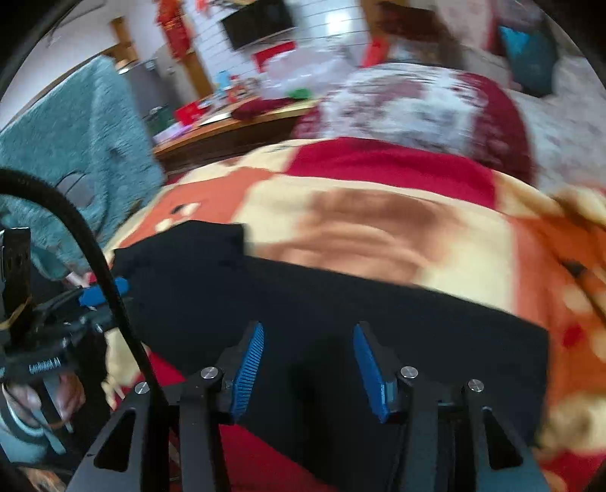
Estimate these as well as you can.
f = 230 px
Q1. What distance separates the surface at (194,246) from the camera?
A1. Around 23 centimeters.

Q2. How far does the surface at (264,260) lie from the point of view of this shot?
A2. 22 centimeters or so.

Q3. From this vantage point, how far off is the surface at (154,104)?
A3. Depth: 182 centimeters.

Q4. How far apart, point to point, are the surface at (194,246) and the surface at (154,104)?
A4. Roughly 300 centimeters.

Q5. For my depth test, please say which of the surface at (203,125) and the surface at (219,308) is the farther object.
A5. The more distant is the surface at (203,125).

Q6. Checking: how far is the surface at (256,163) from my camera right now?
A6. Its depth is about 36 centimeters.

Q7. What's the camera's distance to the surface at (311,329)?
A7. 17 centimeters.

